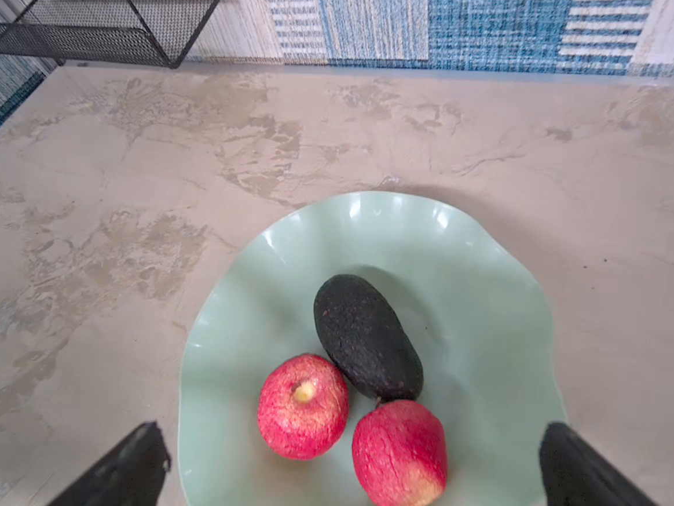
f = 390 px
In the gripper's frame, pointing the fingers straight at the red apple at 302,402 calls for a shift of 3 centimeters to the left and 10 centimeters down.
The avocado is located 15 centimeters from the end effector's fingertips.
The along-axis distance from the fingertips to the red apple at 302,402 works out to 10 centimeters.
